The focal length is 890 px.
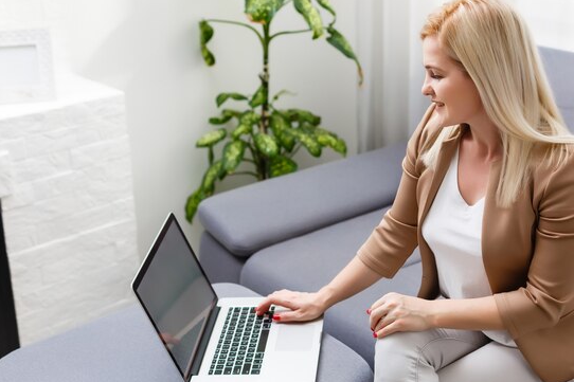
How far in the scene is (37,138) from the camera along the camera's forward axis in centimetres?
235

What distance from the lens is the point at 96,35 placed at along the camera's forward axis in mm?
2614

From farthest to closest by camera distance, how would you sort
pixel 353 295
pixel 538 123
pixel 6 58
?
1. pixel 6 58
2. pixel 353 295
3. pixel 538 123

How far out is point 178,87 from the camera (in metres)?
2.84

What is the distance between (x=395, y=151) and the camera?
277 centimetres

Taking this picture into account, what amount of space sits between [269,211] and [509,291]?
3.05ft

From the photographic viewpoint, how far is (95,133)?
2453 millimetres

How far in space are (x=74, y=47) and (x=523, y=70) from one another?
1504 millimetres

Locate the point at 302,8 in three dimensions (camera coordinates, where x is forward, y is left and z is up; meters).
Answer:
(2.62, -0.05, 0.54)

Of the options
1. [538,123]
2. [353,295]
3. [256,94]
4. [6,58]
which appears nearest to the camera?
[538,123]

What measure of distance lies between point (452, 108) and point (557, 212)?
0.25 meters

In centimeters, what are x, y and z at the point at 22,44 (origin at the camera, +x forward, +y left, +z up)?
(237, 71, 39)

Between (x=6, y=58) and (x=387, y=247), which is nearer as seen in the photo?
(x=387, y=247)

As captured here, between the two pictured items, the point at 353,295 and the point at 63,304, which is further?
the point at 63,304

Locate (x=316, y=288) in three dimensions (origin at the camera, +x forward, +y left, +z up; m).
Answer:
(2.11, -0.07, -0.23)

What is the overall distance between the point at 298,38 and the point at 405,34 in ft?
1.26

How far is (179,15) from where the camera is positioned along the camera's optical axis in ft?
9.07

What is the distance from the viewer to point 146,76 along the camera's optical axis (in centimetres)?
275

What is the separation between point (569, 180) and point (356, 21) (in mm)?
1658

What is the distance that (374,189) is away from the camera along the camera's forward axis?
8.39 ft

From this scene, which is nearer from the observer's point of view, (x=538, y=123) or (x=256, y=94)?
(x=538, y=123)

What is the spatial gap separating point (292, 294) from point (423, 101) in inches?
48.9

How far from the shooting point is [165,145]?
288 cm
